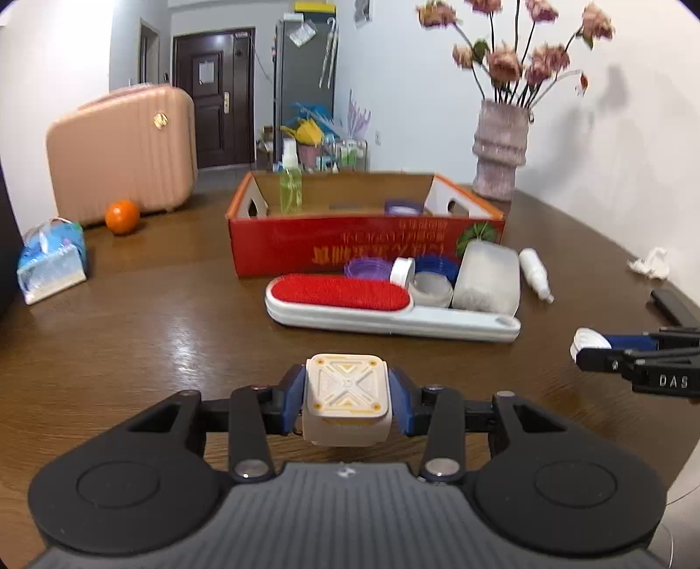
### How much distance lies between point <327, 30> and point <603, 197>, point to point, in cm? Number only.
292.4

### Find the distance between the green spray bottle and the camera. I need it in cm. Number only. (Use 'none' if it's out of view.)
44.5

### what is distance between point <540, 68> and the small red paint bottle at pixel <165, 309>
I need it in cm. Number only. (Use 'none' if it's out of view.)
none

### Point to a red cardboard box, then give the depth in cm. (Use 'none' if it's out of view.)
<350, 247>, 34.9 centimetres

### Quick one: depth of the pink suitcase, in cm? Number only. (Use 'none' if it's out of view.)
43.7

